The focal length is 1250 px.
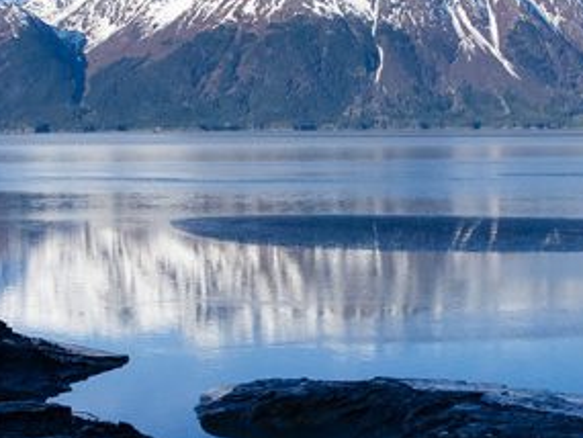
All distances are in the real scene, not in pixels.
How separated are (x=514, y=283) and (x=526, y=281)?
73 centimetres

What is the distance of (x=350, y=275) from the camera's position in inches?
1897

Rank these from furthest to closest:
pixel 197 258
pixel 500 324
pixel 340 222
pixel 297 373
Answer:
pixel 340 222 > pixel 197 258 > pixel 500 324 > pixel 297 373

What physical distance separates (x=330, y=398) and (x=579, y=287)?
842 inches

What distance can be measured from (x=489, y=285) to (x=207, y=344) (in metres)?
14.3

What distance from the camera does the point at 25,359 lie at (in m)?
29.4

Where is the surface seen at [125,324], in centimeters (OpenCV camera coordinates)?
(-502, 319, 3816)

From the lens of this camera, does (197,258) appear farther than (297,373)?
Yes

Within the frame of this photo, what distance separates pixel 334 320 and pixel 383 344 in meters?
4.38

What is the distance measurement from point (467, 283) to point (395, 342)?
40.3 feet

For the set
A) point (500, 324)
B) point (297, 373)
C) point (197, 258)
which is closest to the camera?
point (297, 373)

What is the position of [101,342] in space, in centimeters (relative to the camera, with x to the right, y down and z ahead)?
(-528, 344, 3498)

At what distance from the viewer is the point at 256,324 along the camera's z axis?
1471 inches

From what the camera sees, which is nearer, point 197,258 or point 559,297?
point 559,297

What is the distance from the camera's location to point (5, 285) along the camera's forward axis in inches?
1886

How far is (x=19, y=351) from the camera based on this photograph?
29.7 metres

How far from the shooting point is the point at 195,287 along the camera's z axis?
45.7m

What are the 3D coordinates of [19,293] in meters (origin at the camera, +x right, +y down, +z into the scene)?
(-9.86, 2.70, 45.65)

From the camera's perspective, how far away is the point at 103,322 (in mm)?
38770

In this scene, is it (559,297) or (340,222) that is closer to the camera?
(559,297)

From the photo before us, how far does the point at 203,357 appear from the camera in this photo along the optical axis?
1288 inches

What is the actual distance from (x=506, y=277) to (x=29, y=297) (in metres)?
17.6

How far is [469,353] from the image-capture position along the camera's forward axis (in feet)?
106
